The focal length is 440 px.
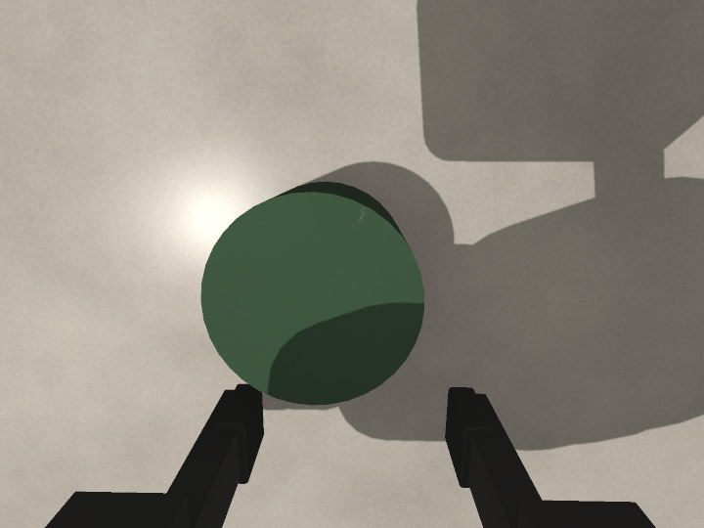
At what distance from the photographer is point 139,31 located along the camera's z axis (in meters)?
0.099

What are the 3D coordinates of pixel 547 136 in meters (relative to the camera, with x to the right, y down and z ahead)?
(0.046, -0.030, 0.103)

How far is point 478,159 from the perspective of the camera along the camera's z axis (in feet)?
0.341

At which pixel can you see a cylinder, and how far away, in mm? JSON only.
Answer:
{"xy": [313, 295], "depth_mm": 78}

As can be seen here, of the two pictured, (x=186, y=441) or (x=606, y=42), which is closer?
(x=606, y=42)

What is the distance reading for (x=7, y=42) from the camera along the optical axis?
100 mm

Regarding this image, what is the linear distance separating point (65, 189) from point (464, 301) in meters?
0.103

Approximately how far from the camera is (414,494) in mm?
126

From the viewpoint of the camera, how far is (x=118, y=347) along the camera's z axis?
117mm

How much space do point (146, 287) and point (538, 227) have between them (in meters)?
0.100

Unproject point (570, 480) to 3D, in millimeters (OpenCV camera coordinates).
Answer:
(62, 61, 124)

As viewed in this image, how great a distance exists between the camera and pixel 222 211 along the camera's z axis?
0.108 m

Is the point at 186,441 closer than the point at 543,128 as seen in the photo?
No

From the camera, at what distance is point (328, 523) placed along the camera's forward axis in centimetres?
12.9

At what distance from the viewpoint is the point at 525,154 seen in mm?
104

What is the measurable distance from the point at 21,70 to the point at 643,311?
0.161 m

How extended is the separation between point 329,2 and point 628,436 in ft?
0.442

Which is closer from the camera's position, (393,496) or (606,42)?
(606,42)
